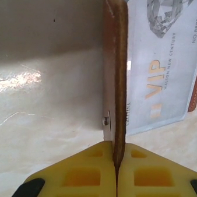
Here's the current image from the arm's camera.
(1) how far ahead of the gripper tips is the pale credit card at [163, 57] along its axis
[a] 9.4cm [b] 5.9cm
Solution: b
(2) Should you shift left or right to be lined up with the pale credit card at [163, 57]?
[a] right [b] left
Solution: a
